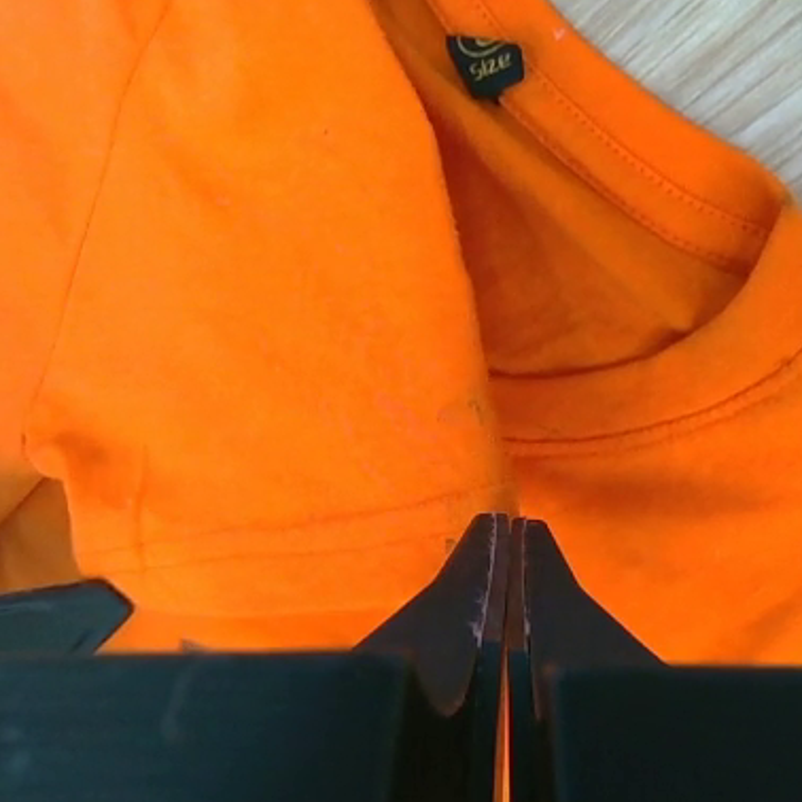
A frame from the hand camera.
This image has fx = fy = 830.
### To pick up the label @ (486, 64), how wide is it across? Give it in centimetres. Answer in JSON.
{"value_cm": 1.6}

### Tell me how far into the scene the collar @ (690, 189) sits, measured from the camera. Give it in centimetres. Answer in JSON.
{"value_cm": 17.7}

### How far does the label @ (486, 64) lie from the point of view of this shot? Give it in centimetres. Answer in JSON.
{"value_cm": 18.0}

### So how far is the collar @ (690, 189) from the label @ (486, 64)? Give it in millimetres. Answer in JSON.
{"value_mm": 52}

